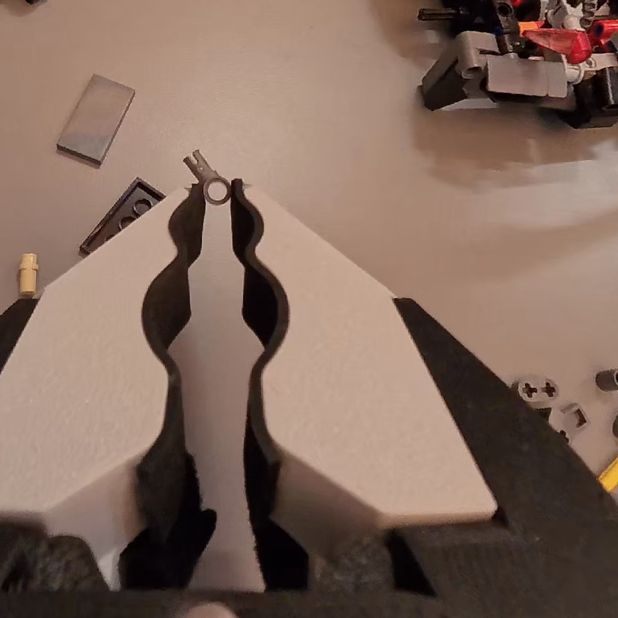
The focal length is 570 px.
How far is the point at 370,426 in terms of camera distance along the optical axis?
0.255 ft

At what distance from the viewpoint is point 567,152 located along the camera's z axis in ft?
0.829

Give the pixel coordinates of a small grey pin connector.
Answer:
(211,180)

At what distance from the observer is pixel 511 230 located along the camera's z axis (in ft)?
0.765

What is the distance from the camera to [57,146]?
179 mm

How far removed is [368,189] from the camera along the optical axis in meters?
0.217

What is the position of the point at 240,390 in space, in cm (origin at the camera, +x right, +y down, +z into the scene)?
(-2.4, 2.4, 18.3)

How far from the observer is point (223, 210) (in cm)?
19.5

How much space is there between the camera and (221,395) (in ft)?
0.594

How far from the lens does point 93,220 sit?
178 millimetres
